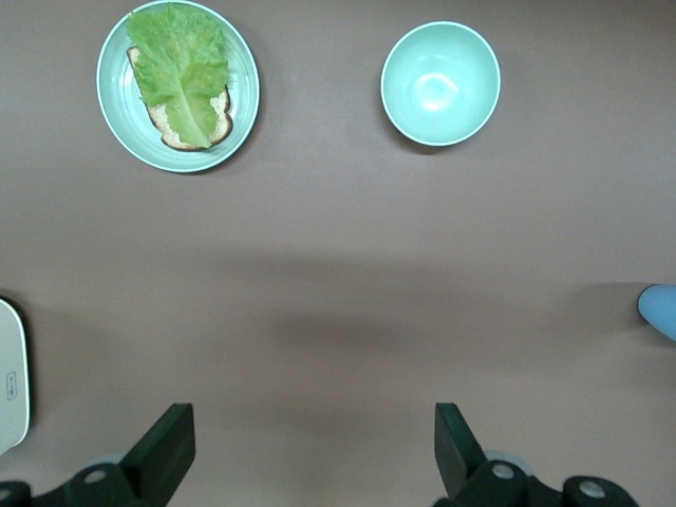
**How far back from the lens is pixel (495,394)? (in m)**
~0.589 m.

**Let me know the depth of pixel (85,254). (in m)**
~0.561 m.

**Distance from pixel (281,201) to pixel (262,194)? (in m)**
~0.026 m.

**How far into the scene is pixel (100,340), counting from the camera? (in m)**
~0.584 m.

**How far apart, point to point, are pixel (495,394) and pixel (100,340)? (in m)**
~0.574 m.

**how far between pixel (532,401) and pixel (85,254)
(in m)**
~0.668 m.

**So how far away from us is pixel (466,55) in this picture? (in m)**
~0.479 m.

